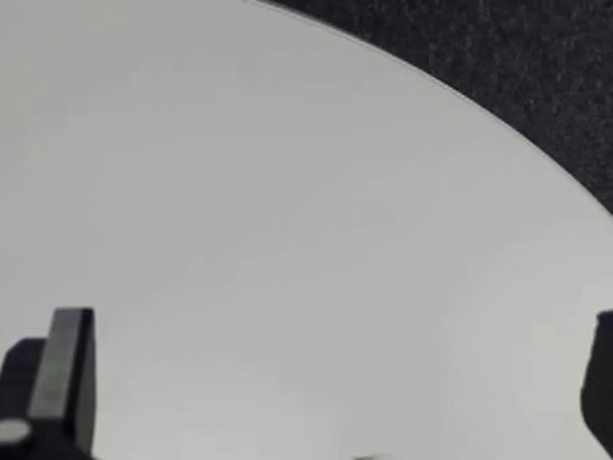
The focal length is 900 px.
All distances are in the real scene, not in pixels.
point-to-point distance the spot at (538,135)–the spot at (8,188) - 1.021m
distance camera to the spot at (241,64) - 0.474m
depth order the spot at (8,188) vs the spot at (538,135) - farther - the spot at (538,135)
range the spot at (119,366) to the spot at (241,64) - 0.193m
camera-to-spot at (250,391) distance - 0.558m
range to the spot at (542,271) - 0.571m
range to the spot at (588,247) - 0.571m
